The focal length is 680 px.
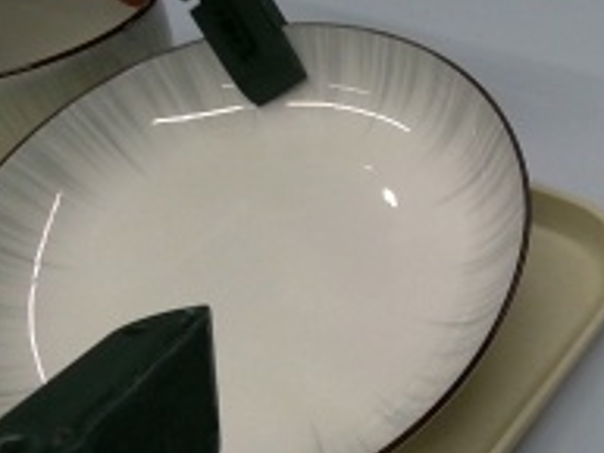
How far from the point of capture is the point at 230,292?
9.90 inches

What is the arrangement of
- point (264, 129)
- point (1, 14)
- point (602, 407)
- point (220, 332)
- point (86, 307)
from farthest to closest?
point (1, 14), point (264, 129), point (86, 307), point (220, 332), point (602, 407)

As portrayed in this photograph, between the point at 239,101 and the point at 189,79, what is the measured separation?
0.022 meters

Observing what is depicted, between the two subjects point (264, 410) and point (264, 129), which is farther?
point (264, 129)

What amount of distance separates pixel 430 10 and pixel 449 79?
184 millimetres

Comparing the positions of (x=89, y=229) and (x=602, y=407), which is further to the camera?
(x=89, y=229)

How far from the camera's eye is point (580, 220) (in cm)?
22.5

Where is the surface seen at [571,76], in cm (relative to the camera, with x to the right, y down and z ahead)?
(13.1, -7.4, 32.0)

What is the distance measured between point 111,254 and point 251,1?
10.8 cm

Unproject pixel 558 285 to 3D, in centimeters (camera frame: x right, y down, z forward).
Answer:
(8.5, 1.9, 21.5)

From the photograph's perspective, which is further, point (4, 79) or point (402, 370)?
point (4, 79)

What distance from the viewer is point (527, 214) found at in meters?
0.197

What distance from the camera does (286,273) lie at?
25.2cm

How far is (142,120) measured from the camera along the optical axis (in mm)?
293

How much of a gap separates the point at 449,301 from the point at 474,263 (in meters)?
0.014

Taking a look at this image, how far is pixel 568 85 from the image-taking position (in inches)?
12.37

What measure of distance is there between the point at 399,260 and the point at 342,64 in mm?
87

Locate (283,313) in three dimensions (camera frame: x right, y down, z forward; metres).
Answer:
(-0.006, 0.030, 0.237)

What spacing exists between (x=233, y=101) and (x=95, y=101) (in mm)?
53

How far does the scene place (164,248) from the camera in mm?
272

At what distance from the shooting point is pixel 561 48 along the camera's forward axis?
0.343 metres

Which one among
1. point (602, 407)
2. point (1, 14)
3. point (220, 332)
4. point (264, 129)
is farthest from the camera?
point (1, 14)

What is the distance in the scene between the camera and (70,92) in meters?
0.299
